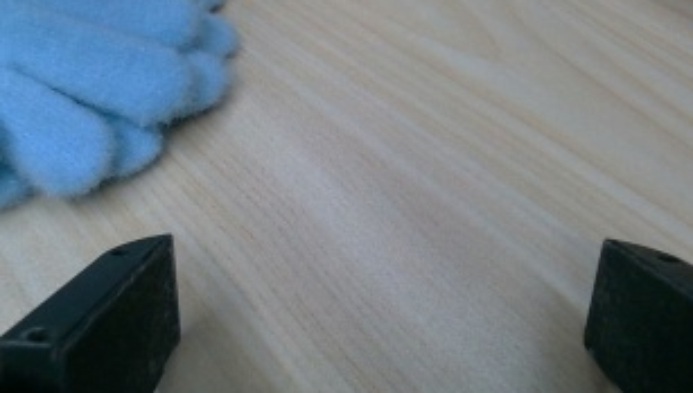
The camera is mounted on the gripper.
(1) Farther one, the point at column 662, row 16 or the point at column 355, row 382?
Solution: The point at column 662, row 16 is further away.
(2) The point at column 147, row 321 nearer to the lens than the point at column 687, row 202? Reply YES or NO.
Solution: YES
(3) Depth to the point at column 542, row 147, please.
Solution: That's 12.7 centimeters.
